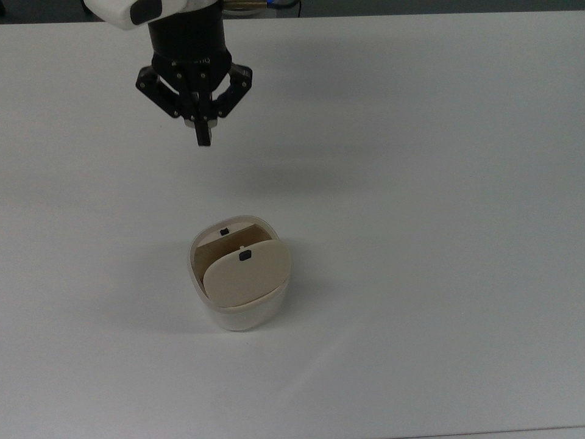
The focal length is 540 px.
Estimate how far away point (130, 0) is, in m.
0.46
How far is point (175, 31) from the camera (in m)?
0.52
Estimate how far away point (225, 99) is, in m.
0.60
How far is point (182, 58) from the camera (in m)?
0.54
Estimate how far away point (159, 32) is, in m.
0.52
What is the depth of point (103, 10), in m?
0.47
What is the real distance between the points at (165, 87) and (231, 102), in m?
0.08
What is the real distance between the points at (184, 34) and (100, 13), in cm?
7.9
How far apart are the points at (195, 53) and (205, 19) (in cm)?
3.4
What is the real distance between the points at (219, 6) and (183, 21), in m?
0.05
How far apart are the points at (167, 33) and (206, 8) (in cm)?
4.6
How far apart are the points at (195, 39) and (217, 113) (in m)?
0.10
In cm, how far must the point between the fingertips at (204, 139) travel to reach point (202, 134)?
1.1
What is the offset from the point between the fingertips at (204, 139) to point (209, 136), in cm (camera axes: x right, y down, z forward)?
0.8, -0.2, -1.4
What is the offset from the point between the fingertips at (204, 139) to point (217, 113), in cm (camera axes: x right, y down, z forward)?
2.1, -2.4, -4.5
